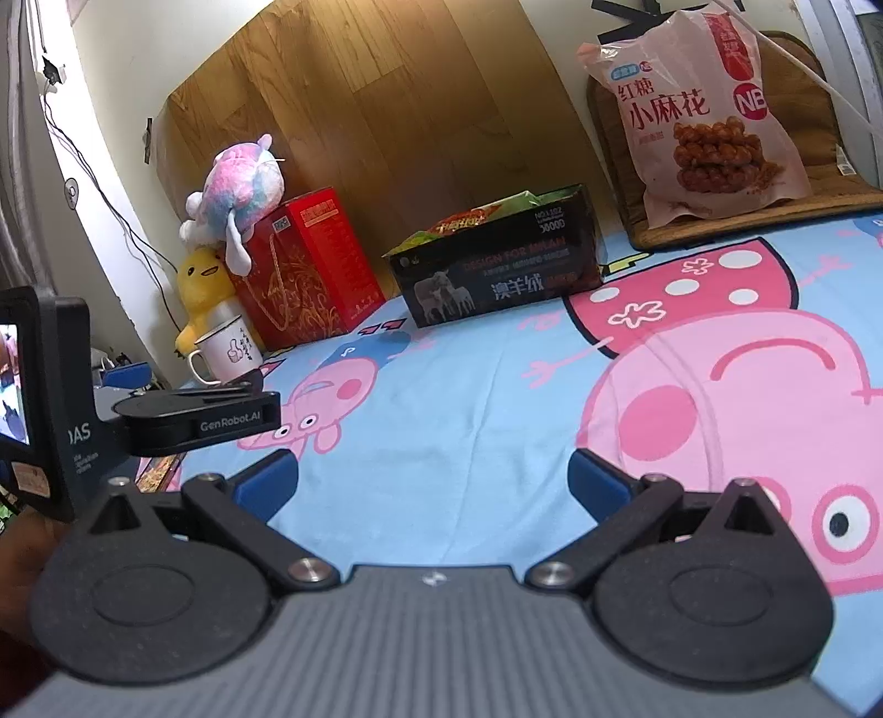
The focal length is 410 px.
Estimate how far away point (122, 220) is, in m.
0.719
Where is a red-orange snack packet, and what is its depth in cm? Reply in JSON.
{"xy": [709, 151], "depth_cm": 31.6}
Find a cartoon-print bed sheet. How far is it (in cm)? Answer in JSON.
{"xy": [709, 365], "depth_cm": 19.2}
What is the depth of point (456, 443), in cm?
24.2
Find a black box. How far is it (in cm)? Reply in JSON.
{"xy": [538, 253], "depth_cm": 34.8}
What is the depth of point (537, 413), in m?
0.232
